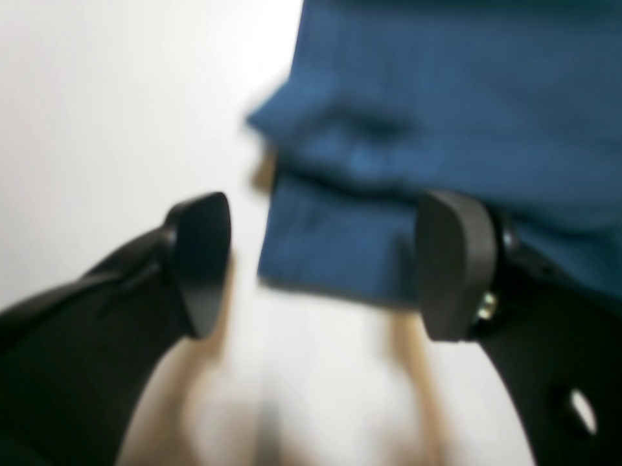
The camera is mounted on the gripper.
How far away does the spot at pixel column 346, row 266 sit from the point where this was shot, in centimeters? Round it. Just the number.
15

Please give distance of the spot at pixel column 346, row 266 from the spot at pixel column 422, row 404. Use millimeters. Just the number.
69

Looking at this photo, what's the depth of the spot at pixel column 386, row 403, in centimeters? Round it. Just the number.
15

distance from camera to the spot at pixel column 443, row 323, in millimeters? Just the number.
86

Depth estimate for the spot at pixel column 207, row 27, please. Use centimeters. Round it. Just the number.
15

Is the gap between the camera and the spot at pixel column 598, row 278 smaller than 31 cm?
yes

